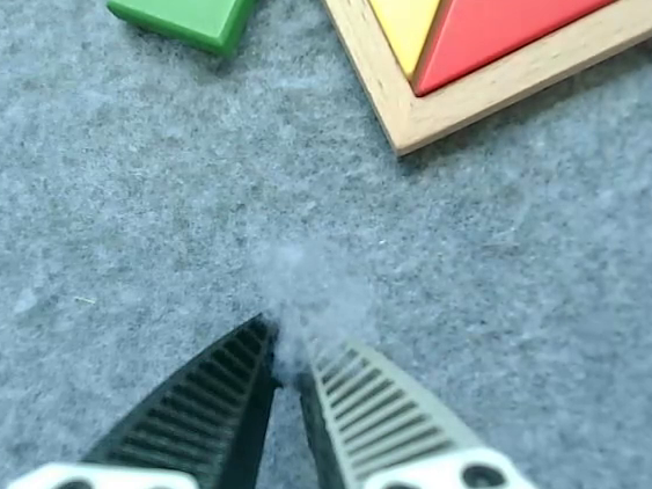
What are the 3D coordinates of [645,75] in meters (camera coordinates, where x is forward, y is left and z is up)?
(0.124, -0.075, 0.040)

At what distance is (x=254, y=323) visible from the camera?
0.402ft

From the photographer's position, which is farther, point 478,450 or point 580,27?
point 580,27

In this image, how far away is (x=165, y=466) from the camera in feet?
0.27

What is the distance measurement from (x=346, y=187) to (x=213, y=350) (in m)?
0.05

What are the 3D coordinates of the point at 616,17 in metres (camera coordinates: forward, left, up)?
(0.118, -0.065, 0.051)

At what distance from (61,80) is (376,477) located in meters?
0.13

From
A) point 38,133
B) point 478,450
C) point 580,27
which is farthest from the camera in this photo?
point 38,133

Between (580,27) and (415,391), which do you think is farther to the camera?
(580,27)

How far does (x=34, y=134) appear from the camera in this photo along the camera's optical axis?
0.473ft

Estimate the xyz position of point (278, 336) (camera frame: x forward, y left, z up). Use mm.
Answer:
(121, 11, -21)

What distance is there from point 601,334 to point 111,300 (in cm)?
12.2

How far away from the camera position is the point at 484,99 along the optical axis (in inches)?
4.77

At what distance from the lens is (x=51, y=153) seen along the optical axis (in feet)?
0.47

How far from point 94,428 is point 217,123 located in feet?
0.28

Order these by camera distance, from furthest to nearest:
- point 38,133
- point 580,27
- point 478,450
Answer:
1. point 38,133
2. point 580,27
3. point 478,450

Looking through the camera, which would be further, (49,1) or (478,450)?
(49,1)

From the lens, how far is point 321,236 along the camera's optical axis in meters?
0.13

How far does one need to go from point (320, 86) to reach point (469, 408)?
0.287ft

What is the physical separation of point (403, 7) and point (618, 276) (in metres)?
0.08

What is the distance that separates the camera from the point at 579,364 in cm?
12.3

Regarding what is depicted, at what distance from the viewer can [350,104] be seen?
0.437 ft

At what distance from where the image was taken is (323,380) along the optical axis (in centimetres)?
10.7
